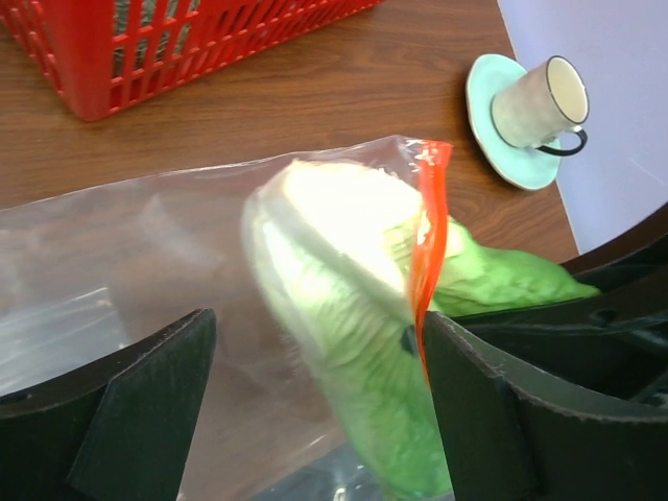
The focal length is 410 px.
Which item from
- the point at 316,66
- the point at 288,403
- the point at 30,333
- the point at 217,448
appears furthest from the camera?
the point at 316,66

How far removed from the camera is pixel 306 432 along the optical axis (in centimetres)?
34.1

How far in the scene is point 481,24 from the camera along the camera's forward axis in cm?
59.4

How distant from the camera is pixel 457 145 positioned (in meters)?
0.513

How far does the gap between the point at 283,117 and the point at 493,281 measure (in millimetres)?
290

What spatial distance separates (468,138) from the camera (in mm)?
526

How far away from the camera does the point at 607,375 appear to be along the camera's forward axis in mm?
146

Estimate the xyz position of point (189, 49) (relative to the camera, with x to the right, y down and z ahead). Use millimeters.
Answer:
(-102, -138, 273)

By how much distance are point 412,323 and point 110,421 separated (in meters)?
0.115

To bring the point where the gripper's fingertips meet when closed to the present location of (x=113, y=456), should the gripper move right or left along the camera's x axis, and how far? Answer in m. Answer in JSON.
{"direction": "left", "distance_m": 0.038}

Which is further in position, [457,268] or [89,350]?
[89,350]

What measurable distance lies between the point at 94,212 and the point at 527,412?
0.310 meters

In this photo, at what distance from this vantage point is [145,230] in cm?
30.7

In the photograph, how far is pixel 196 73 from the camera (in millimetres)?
330

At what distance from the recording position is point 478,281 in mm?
165

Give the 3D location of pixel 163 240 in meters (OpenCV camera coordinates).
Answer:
(-0.136, -0.010, 0.312)

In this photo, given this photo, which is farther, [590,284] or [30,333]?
[30,333]

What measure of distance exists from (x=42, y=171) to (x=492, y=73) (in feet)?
1.753

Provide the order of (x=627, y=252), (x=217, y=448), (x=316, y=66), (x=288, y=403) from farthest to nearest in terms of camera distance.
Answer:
1. (x=316, y=66)
2. (x=288, y=403)
3. (x=217, y=448)
4. (x=627, y=252)

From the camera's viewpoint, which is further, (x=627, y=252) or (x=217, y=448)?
(x=217, y=448)

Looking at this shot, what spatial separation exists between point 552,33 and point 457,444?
724 mm

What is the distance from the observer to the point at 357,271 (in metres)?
0.160

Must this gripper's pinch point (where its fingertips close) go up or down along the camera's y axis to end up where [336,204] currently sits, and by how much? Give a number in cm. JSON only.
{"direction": "up", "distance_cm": 4.4}

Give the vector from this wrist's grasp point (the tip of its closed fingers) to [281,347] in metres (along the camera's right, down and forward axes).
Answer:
(-0.042, 0.054, 0.196)

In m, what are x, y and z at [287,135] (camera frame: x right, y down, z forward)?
(-0.051, -0.113, 0.387)

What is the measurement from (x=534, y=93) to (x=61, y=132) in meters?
0.492

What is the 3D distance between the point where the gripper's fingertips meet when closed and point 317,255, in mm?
28
